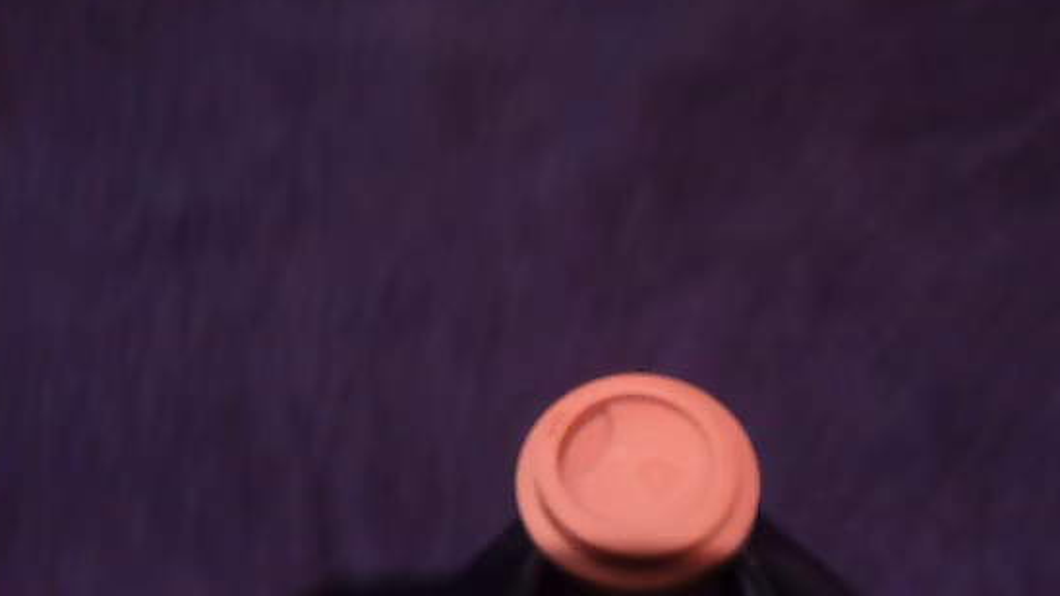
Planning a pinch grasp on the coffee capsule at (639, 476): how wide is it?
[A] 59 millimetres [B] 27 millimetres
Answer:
B
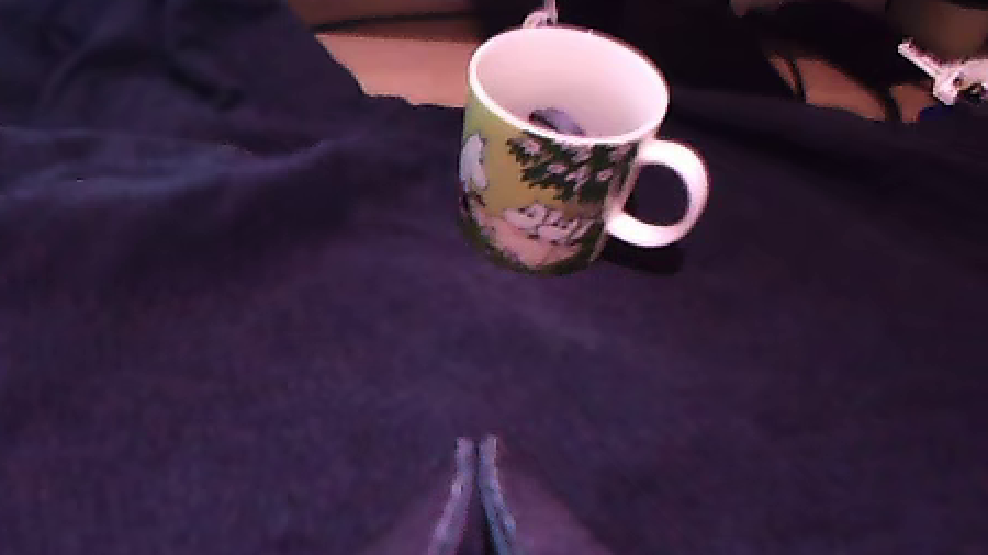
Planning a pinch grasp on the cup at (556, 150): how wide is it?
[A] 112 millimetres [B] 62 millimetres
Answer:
A
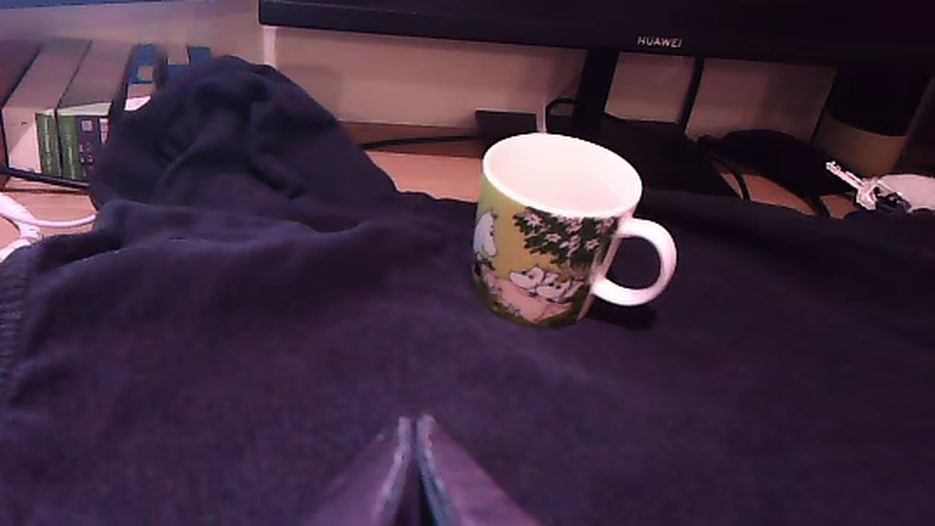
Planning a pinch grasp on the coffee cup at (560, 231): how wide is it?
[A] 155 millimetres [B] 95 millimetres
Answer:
B
